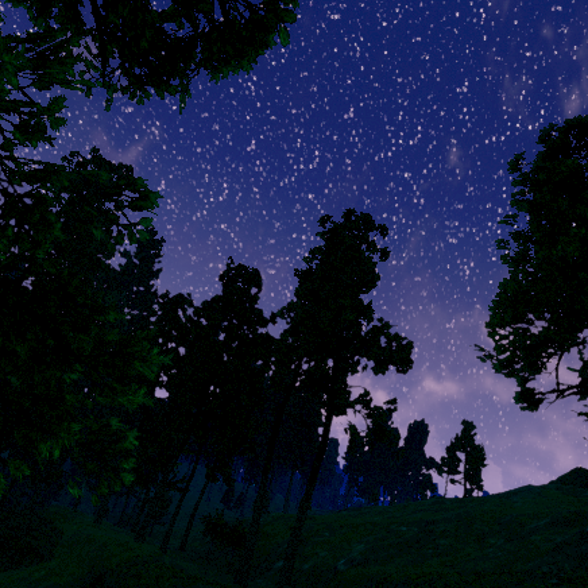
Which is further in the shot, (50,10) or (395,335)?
(395,335)

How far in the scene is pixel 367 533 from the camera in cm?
4619

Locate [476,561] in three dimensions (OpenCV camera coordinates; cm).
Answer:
(1459, 2171, 3497)

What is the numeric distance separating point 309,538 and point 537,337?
128 feet

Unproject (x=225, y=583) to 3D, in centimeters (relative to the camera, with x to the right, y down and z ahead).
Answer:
(-563, 2363, 3361)

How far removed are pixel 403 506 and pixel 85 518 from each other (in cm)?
4274

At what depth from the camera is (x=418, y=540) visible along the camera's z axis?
135 ft

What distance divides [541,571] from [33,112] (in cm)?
3908

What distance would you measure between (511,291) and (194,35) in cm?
1383

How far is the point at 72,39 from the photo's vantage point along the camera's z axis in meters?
3.53

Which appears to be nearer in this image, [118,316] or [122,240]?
[118,316]

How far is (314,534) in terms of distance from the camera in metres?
45.8

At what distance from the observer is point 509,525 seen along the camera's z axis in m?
41.2

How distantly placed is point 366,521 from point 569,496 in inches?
975

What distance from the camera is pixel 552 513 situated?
42.5 metres

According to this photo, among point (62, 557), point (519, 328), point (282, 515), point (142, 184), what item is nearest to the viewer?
point (142, 184)

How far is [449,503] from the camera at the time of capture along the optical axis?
56568mm

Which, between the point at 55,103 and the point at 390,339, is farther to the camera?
the point at 390,339

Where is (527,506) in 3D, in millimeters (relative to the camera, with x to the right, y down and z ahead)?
(25406, 23442, 48262)

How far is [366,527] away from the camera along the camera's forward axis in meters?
47.9

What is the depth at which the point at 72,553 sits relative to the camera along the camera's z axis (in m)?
33.5

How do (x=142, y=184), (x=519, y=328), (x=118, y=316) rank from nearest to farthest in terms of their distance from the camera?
1. (x=118, y=316)
2. (x=142, y=184)
3. (x=519, y=328)

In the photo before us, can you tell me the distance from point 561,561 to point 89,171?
39306 millimetres
